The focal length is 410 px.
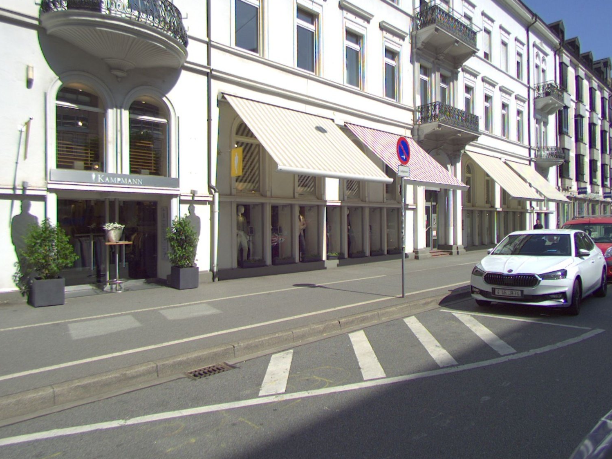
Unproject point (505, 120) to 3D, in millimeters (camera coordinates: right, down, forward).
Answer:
(12285, -6485, 25420)

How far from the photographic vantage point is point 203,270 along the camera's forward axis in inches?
417

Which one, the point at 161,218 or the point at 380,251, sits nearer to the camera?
the point at 161,218

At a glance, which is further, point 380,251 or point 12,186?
point 380,251

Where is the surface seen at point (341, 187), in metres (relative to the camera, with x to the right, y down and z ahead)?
(1.25, -1.44, 14.47)

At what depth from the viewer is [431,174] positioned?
14409 millimetres

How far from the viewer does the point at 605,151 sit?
1620 inches

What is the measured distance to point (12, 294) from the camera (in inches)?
301

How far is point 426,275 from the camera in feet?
40.2

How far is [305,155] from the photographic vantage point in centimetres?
1043

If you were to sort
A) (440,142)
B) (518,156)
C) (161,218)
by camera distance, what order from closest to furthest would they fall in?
(161,218)
(440,142)
(518,156)

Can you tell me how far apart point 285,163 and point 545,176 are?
1030 inches

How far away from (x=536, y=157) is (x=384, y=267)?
62.4 feet

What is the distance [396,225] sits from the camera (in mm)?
17363

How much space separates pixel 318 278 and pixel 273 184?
3143mm

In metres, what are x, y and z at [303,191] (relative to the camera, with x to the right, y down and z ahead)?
(-0.08, -1.25, 13.90)

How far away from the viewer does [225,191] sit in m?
11.2

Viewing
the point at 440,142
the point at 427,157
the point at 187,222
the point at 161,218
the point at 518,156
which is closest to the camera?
the point at 187,222

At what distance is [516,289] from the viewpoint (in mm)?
7286

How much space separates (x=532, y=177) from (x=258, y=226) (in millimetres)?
18631

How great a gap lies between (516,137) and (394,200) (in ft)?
44.1

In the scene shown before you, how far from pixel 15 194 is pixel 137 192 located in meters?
2.45
